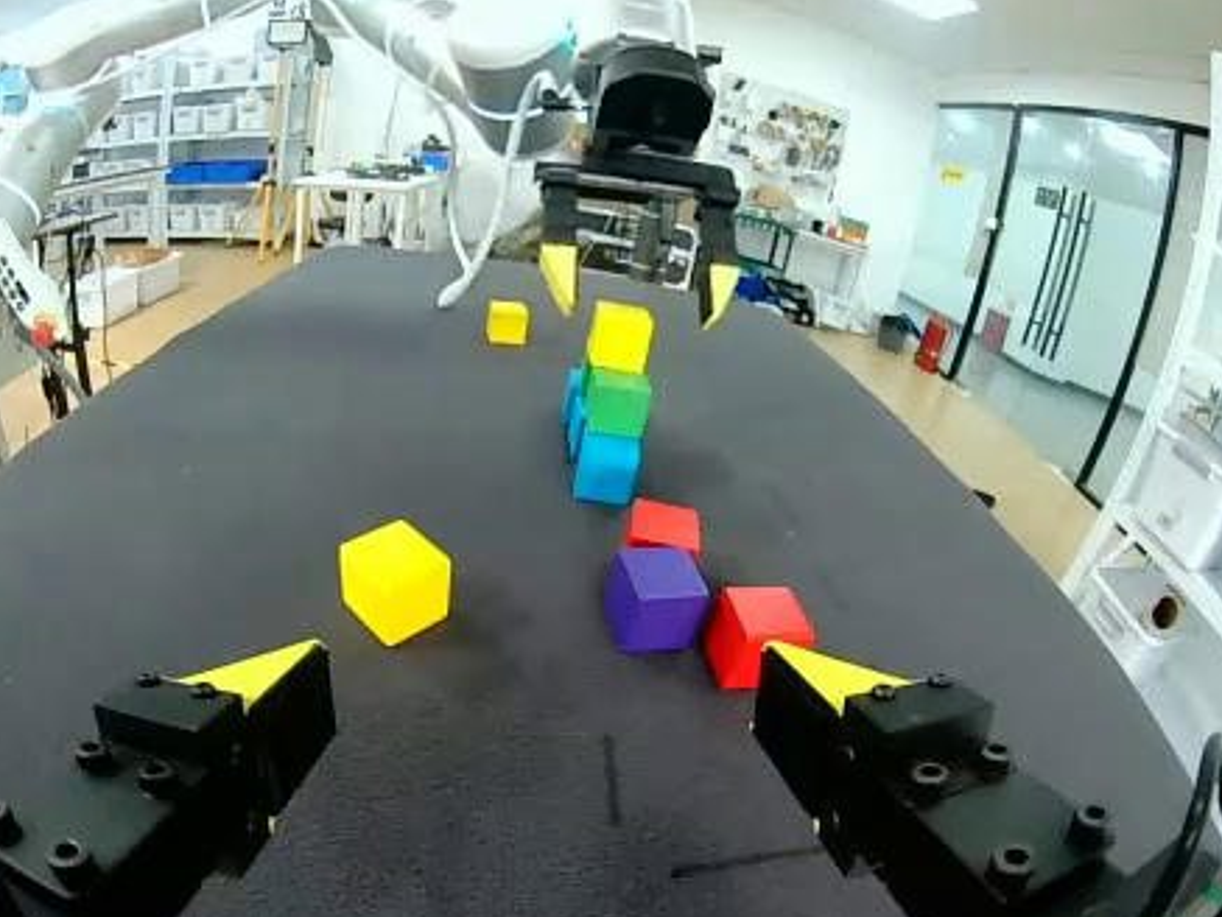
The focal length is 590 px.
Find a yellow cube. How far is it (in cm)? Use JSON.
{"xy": [395, 580], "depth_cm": 19.5}
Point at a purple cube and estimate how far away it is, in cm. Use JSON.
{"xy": [658, 599], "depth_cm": 21.0}
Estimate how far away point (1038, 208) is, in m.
2.962
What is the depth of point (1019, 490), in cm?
243.0
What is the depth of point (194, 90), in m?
3.536
